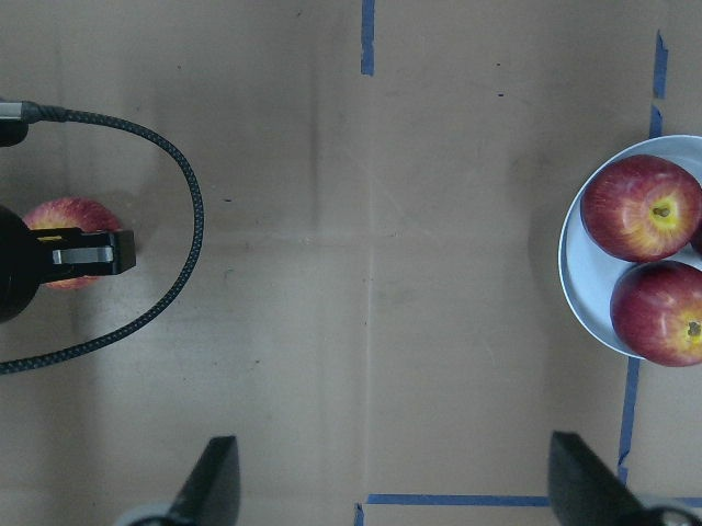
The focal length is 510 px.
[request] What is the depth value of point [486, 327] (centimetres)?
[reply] 43.6 centimetres
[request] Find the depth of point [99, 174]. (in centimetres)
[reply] 42.4 centimetres
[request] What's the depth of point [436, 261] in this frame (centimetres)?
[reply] 42.9 centimetres
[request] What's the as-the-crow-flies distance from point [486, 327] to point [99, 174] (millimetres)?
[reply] 350 millimetres
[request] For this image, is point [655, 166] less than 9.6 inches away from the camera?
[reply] No
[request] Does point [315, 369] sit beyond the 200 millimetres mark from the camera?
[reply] Yes
